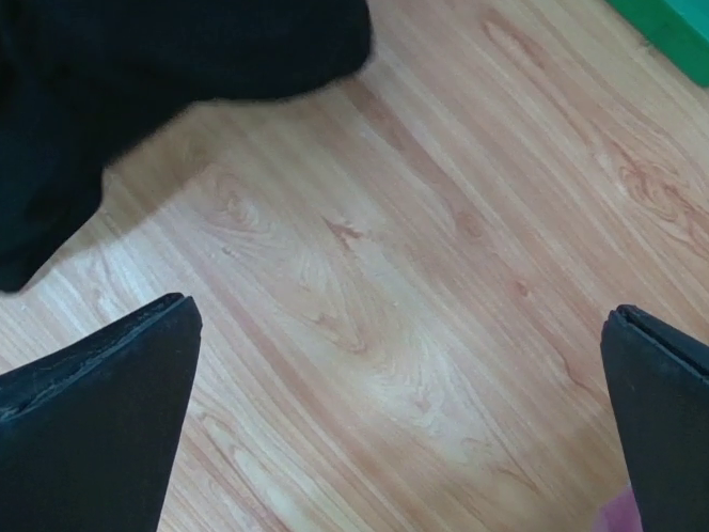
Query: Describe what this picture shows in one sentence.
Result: A close view of a light wood-grain surface between two dark gripper fingers, with black fabric at the upper left, part of a green object at the upper right and a bit of something pink at the lower right.
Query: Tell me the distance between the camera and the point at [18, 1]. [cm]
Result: about 35.8 centimetres
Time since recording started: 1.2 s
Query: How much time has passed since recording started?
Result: 1.2 s
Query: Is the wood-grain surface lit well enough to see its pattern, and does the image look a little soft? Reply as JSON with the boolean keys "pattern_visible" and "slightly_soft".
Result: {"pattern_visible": true, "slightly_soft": true}
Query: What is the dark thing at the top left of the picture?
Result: Black fabric
